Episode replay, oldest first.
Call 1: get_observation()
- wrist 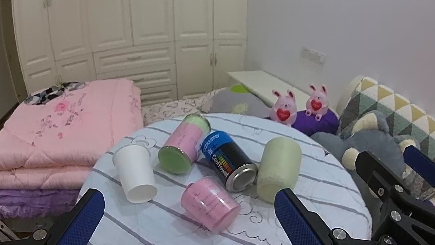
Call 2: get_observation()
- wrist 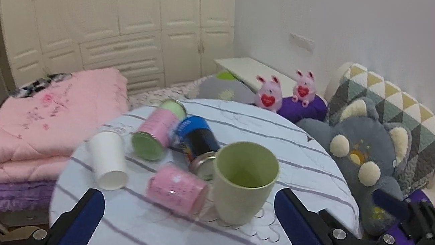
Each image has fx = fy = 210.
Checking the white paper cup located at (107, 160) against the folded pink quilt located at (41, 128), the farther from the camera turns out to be the folded pink quilt.
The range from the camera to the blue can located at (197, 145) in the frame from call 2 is 33.1 cm.
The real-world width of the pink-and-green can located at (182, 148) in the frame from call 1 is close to 6.2 cm.
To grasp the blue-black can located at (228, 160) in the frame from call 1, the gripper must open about 5.7 cm.
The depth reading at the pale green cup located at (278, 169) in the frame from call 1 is 30.0 cm.
